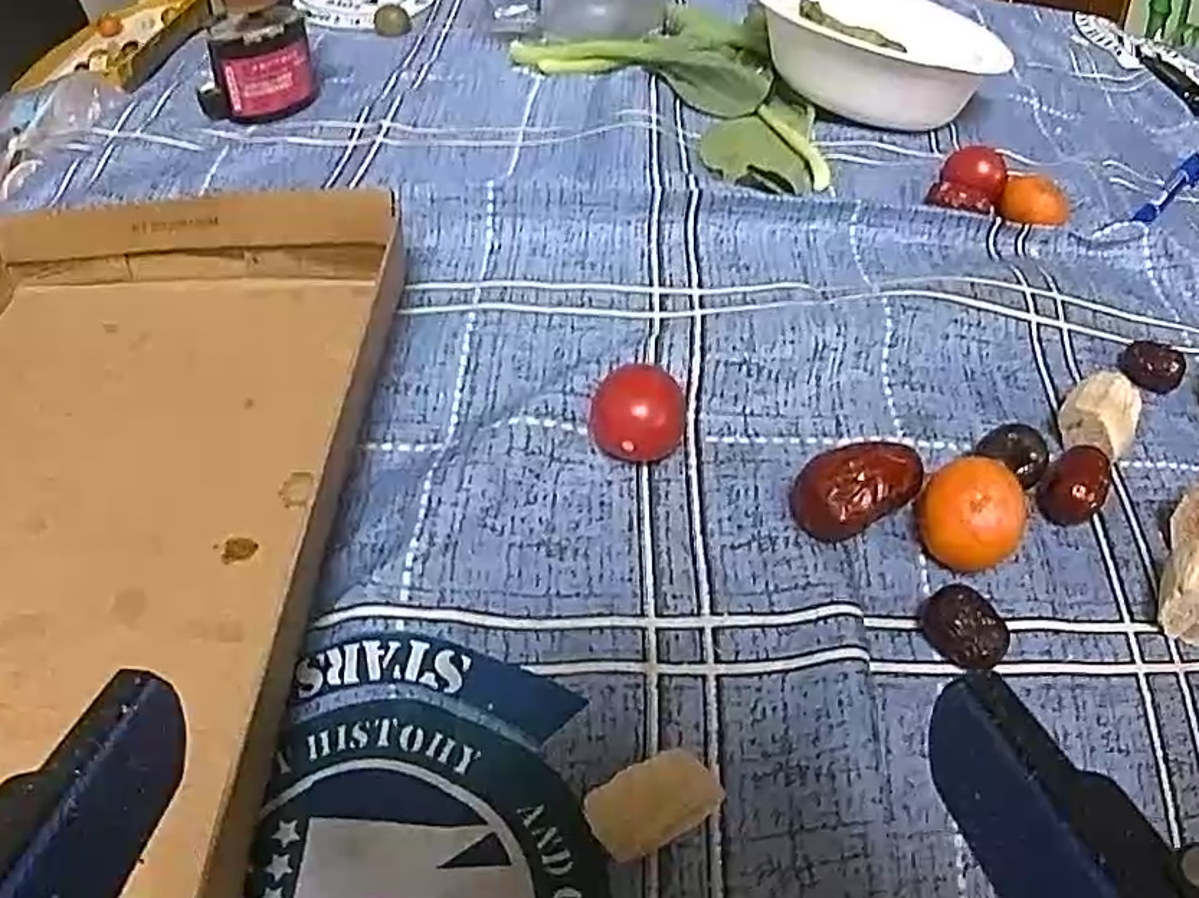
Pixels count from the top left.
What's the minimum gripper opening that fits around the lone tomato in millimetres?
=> Best guess: 31 millimeters.
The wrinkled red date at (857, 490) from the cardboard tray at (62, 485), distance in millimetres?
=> roughly 259 millimeters
